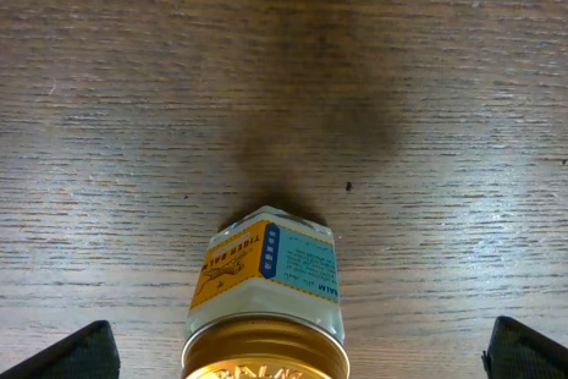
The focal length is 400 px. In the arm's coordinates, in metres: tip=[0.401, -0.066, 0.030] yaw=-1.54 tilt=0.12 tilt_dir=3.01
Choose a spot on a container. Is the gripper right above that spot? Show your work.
Container: at (265, 360)
Where the gripper would land: (302, 340)
Offset right in the picture: about -0.007 m
Offset up in the picture: about 0.009 m (measured in the arm's xy plane; from this camera angle, the point appears below the landing spot)
Picture right, in the arm's axes = (cos(yaw), sin(yaw)) = (cos(-1.54), sin(-1.54)) = (0.031, -1.000)
Picture up, in the arm's axes = (-sin(yaw), cos(yaw)) = (1.000, 0.031)
Move = offset right * picture right + offset up * picture up = -0.007 * (0.031, -1.000) + 0.009 * (1.000, 0.031) = (0.009, 0.007) m
Target = tip + move = (0.401, -0.066) + (0.009, 0.007) = (0.410, -0.059) m
Distance to move = sqrt(0.009^2 + 0.007^2) = 0.011 m
Lined up (within 0.02 m)? 0.011 < 0.02, so yes
